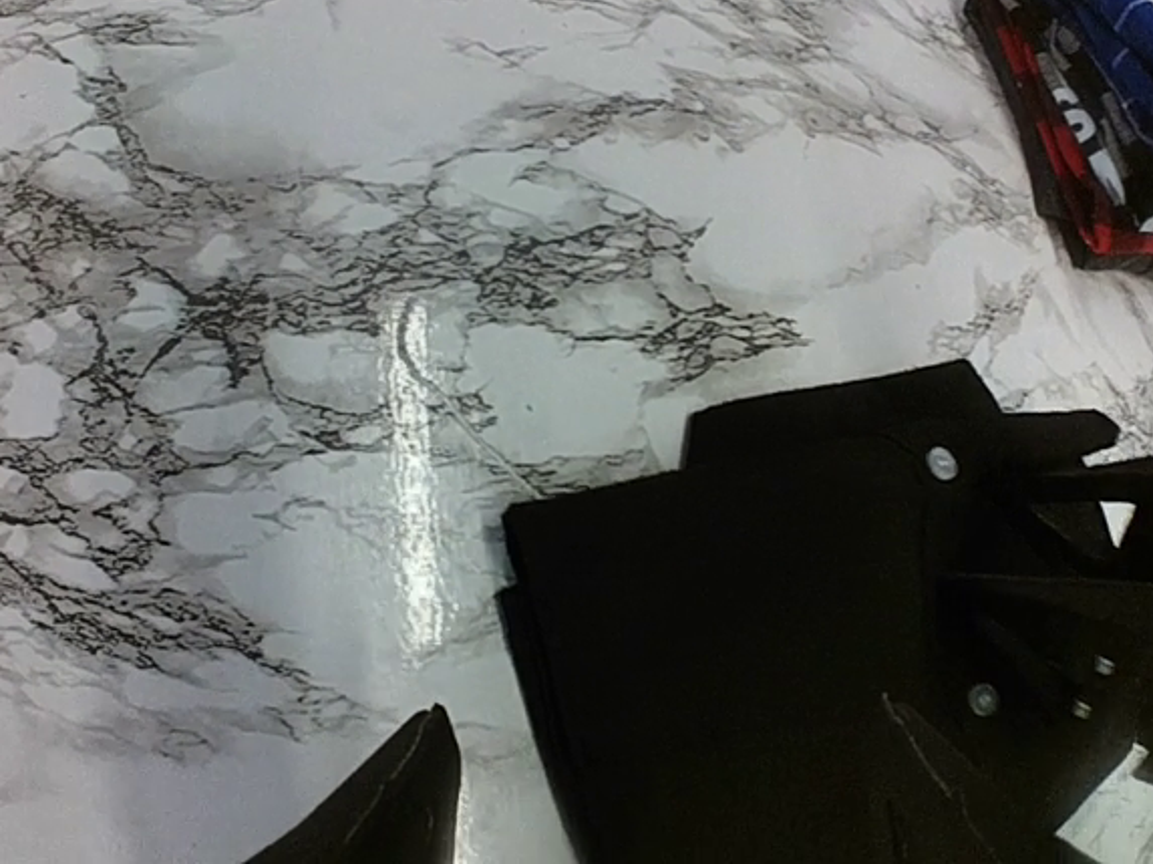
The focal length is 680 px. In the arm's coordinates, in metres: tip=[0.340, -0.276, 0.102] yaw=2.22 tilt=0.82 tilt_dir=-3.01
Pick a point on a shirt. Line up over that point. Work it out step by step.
Shirt: pixel (805, 603)
Spot straight below the gripper: (504, 667)
Error right in the image ≈ 0.087 m
Error up in the image ≈ 0.017 m
Image right, in the arm's axes = (cos(yaw), sin(yaw)) = (cos(2.22), sin(2.22)) = (-0.605, 0.797)
Image up, in the arm's axes = (-sin(yaw), cos(yaw)) = (-0.797, -0.605)
Move = error right × image right + error up × image up = 0.087 × (-0.605, 0.797) + 0.017 × (-0.797, -0.605) = (-0.066, 0.059) m
New position = tip + move = (0.340, -0.276) + (-0.066, 0.059) = (0.274, -0.217) m
Length of the move = √((-0.066)² + 0.059²) = 0.089 m
Lined up to begin with (within 0.02 m)? 0.089 ≥ 0.02, so no
